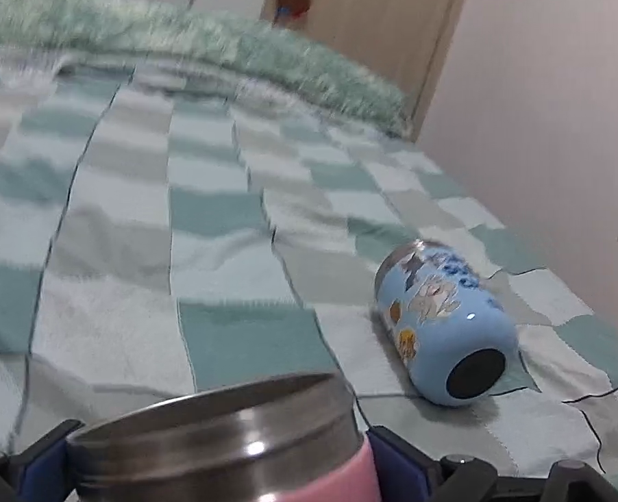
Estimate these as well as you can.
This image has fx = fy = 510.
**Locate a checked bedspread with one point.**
(x=107, y=272)

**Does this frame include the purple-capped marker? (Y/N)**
N

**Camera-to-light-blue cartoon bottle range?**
Roughly 31.7 centimetres

